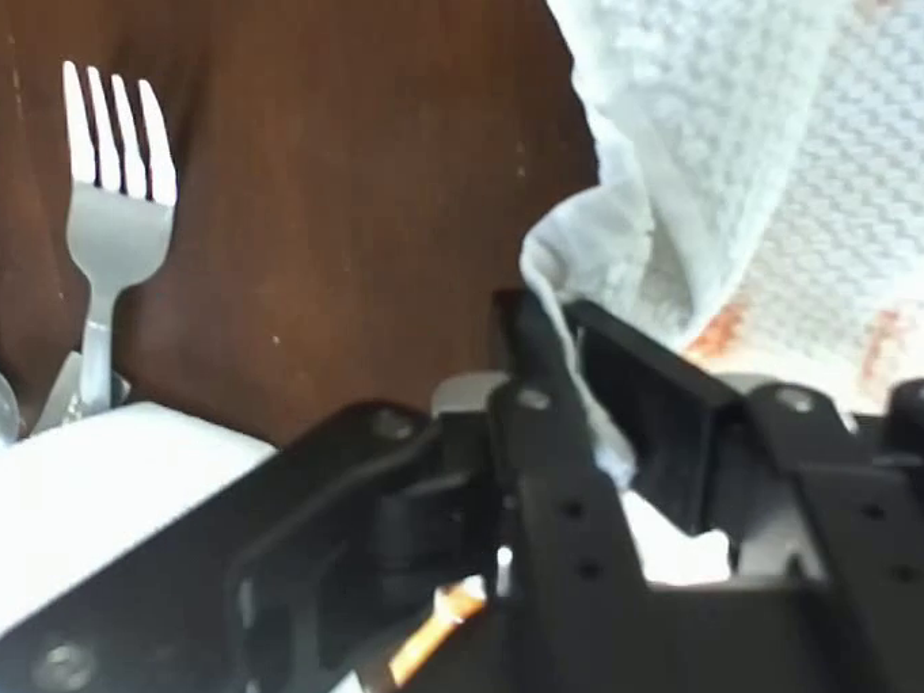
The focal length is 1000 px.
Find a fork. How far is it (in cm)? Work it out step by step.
Pixel: (122, 206)
Edge pixels: (67, 247), (166, 255)
Span in pixels = √((166 − 67)² + (255 − 247)²) = 99 px
Physical span ≈ 2.7 cm
Distance from the camera = focal length × physical span / span in pixels = 1000 × 2.7 / 99 = 27.3 cm
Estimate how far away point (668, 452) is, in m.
0.127
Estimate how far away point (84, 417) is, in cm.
27.8
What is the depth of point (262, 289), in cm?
26.0
